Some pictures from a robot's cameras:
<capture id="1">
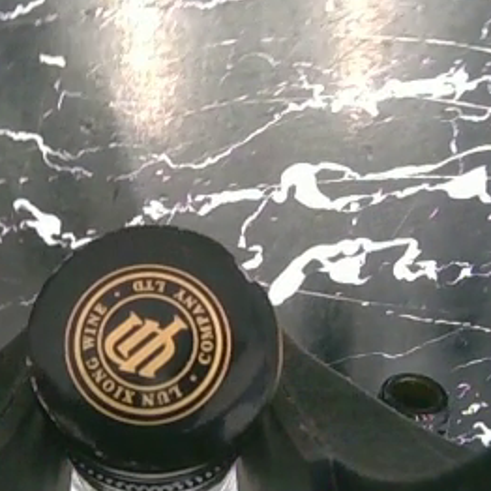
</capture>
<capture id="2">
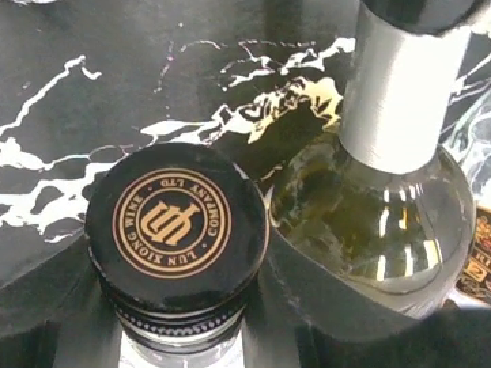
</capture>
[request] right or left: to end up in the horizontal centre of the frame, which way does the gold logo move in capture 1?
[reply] right
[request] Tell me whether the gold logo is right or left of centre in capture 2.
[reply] left
